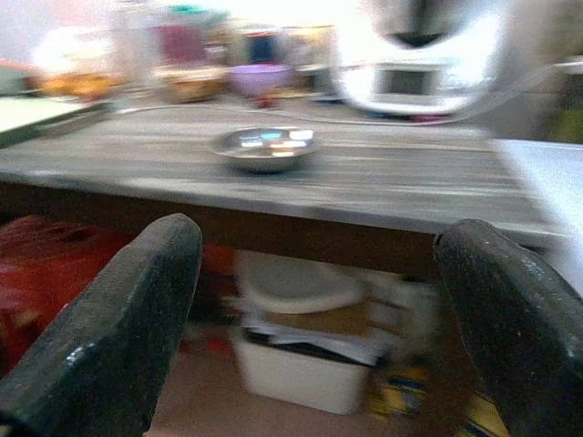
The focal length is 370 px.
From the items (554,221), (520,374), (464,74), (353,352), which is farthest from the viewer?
(353,352)

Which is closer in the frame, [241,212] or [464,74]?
[241,212]

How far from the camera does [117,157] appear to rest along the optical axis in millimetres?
480

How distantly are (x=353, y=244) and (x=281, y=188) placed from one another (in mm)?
98

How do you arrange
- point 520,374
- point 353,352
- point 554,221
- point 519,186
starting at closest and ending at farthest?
point 520,374
point 554,221
point 519,186
point 353,352

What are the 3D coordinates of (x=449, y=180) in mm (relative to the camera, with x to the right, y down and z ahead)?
(180, -38, 419)

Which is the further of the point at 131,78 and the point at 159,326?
the point at 131,78

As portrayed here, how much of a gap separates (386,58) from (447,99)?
0.441ft

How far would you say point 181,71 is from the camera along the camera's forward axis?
2.511 feet

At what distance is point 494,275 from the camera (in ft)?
0.245

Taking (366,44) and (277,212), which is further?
(366,44)

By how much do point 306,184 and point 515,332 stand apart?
347mm

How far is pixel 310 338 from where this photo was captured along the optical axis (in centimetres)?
77.5

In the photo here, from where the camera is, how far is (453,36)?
0.642 m

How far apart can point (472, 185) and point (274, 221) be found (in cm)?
22.6

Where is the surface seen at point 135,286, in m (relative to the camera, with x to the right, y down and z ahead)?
(-0.028, 0.013, 0.065)

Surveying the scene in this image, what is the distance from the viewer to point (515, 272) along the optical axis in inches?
2.78

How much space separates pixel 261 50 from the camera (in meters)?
0.915

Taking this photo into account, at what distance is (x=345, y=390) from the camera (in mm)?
818

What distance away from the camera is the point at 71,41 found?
0.787 m

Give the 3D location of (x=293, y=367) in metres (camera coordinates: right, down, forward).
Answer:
(0.004, 0.335, 0.801)

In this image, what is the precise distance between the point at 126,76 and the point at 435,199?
2.555 feet
